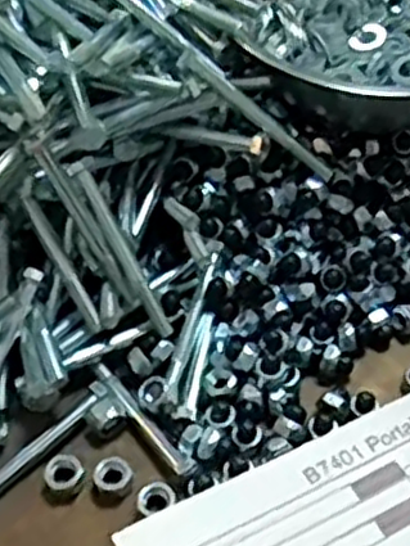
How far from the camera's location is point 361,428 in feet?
1.446

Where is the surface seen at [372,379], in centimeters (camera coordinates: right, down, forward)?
(9.3, 5.9, 47.5)

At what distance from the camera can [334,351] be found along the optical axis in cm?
47.1

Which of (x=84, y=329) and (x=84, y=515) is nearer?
(x=84, y=515)

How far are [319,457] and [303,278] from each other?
108mm

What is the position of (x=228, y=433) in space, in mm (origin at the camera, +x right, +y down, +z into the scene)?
(12, 82, 445)

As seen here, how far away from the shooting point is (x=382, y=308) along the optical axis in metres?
0.483

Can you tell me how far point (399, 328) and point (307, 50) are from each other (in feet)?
0.568

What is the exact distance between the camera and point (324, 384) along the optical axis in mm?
476

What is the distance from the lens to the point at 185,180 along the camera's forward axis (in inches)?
20.37

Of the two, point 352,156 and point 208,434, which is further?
point 352,156

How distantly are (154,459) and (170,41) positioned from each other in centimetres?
22.8

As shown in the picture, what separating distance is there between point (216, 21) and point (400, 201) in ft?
0.493

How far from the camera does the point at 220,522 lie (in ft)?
1.337

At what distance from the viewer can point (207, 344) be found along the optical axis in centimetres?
48.1

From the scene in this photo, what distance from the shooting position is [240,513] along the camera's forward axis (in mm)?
410

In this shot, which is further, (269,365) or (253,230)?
(253,230)

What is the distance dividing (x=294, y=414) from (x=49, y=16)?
253mm

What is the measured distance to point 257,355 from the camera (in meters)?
0.454

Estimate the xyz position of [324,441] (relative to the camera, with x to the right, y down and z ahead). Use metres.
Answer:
(0.061, 0.085, 0.437)

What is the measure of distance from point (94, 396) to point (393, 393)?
0.159 metres
